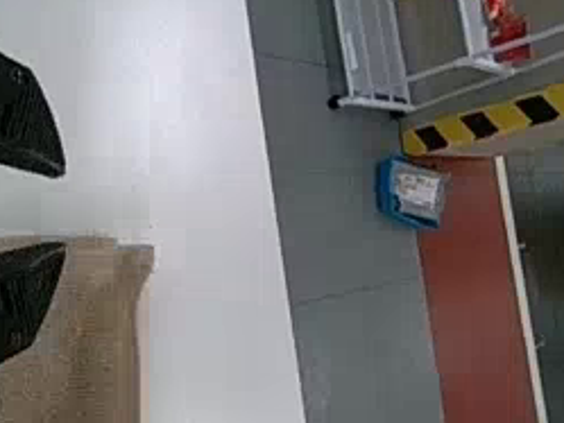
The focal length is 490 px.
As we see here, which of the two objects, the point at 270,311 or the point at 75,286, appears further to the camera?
the point at 270,311

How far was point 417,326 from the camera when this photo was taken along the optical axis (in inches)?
76.61

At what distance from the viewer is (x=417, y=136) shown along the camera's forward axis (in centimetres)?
200.4

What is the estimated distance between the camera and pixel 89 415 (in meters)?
0.249

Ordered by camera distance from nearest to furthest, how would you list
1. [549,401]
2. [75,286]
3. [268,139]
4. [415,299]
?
[75,286]
[268,139]
[415,299]
[549,401]

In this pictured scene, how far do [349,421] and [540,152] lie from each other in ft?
7.799

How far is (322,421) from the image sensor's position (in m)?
1.511

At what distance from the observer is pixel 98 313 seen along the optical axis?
0.850 feet

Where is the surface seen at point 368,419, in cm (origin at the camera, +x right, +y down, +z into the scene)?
(27.9, 69.0, 165.9)

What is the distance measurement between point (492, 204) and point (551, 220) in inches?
32.56

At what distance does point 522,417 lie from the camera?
2450 mm

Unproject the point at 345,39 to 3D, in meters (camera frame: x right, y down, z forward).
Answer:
(0.219, -0.609, 1.760)

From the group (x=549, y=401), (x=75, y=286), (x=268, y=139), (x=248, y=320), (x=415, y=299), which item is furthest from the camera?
(x=549, y=401)

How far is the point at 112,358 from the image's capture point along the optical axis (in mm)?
260

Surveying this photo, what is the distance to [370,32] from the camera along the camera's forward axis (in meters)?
1.885

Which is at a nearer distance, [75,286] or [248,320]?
[75,286]

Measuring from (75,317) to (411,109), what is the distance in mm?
1855

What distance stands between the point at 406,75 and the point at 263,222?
70.93 inches

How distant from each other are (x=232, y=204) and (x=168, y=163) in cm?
5.7

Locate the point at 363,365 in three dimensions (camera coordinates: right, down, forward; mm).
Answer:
(267, 516, 1682)

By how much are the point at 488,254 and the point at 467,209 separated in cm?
26.0

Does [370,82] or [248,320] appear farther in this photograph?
[370,82]

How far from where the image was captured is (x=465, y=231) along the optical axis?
2.333 meters
